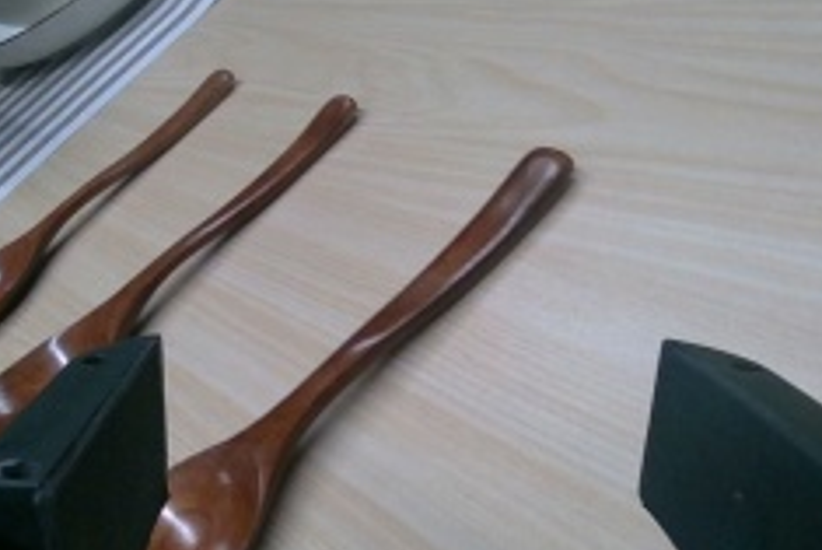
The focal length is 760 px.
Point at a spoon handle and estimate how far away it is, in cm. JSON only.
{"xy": [526, 197], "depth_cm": 20.6}
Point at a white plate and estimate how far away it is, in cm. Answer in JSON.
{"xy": [1, 43], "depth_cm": 46.5}
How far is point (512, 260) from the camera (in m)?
0.203
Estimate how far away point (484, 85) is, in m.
0.261
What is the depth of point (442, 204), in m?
0.230
